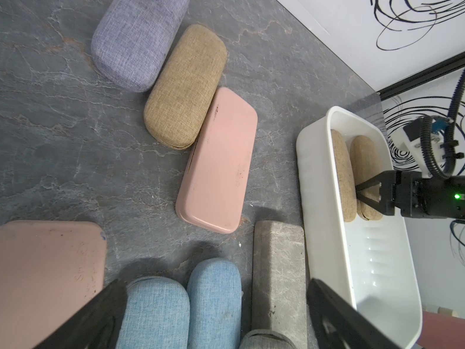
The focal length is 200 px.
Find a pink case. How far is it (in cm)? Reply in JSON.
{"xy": [211, 197], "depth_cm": 20.6}
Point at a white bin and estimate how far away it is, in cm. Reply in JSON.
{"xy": [360, 257], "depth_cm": 40.6}
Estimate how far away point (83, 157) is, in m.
0.177
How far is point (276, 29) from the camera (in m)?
0.396
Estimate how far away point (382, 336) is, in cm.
6.1
